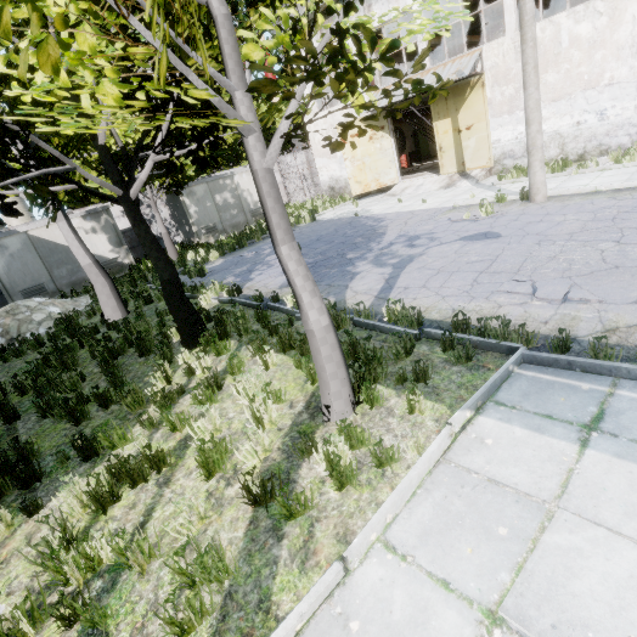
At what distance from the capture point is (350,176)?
21.8m

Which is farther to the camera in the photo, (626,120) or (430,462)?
(626,120)

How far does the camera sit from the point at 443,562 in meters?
2.86

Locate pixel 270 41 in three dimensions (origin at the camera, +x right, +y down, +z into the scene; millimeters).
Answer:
(-432, -2537, 3555)

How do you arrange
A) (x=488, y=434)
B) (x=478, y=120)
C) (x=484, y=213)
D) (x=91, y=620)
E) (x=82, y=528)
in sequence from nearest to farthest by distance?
1. (x=91, y=620)
2. (x=488, y=434)
3. (x=82, y=528)
4. (x=484, y=213)
5. (x=478, y=120)

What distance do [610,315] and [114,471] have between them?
6675mm

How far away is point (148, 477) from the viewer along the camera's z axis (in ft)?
15.7

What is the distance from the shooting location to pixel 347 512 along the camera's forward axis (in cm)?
350

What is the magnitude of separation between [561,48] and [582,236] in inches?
446

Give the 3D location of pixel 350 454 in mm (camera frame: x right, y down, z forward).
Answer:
(352, 1440, 4148)

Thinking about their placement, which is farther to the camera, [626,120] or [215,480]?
[626,120]

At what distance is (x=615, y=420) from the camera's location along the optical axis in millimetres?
3543

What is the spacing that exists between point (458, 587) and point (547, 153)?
18492 mm

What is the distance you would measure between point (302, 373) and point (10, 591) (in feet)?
12.6

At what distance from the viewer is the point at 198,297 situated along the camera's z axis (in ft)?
38.9

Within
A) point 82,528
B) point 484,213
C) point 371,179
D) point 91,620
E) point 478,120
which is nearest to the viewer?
point 91,620

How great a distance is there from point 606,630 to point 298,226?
19078 mm

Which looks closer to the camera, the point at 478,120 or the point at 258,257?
the point at 258,257

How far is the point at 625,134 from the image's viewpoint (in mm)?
14083

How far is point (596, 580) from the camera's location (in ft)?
8.01

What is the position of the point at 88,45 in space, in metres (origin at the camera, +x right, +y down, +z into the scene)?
(-1.73, -2.06, 2.98)

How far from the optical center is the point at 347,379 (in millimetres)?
4628

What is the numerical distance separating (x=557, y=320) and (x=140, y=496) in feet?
19.0
